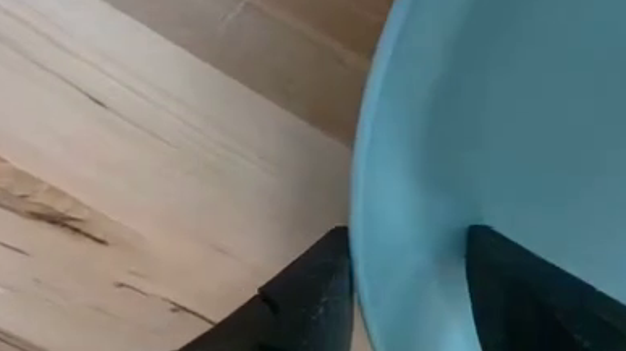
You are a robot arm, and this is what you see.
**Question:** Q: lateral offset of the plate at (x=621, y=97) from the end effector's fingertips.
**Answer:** Right by 3.6 cm.

